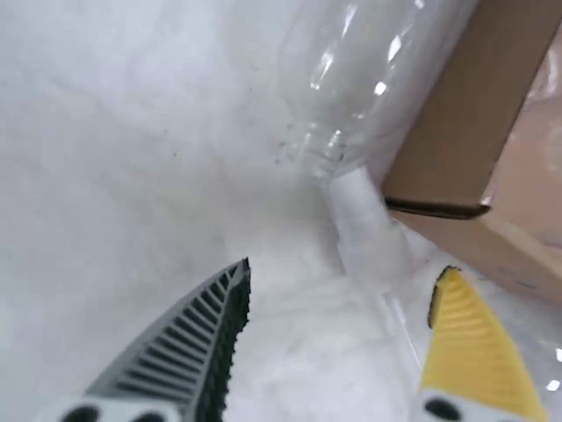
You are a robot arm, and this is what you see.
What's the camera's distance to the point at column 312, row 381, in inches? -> The depth is 6.0 inches.
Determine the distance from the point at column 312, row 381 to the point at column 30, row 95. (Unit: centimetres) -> About 13.8 centimetres apart.
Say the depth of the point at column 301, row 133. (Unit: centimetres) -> The depth is 15.0 centimetres.
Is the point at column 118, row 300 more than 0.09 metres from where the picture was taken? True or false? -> true
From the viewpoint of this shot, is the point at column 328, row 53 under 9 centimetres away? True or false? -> false
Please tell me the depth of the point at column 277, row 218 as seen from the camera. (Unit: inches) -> Roughly 5.8 inches.
